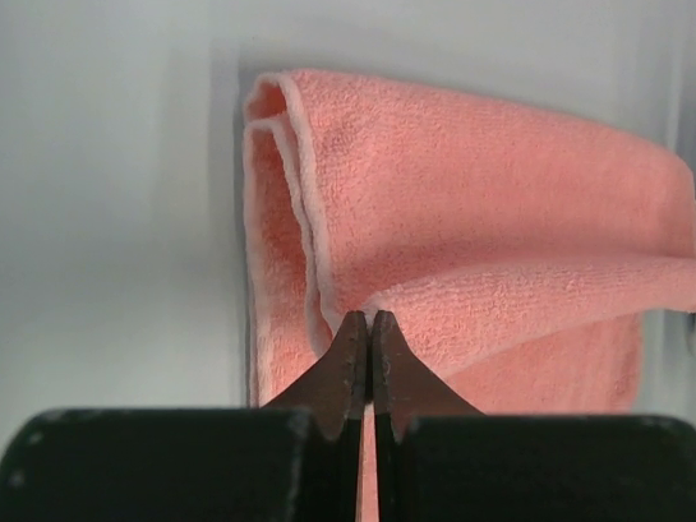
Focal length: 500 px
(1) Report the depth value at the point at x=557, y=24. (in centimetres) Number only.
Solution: 30.8
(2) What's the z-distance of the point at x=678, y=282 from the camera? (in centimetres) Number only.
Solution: 29.1
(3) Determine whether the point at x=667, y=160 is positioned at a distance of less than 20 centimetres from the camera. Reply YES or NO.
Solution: NO
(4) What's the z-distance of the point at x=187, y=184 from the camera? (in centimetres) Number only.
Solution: 18.1
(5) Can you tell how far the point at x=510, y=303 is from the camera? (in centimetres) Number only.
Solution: 19.6
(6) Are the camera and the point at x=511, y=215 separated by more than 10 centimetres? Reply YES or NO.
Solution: YES
